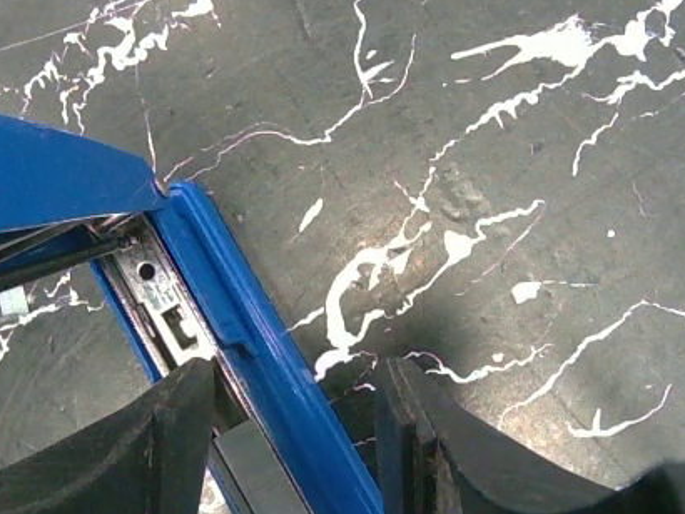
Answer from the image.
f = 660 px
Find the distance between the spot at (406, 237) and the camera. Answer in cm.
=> 17.4 cm
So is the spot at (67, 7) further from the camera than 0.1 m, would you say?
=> yes
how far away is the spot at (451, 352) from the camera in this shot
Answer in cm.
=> 17.0 cm
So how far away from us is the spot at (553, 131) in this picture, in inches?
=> 6.8 in
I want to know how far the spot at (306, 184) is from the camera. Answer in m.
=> 0.178 m
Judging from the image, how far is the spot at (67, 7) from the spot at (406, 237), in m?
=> 0.118 m
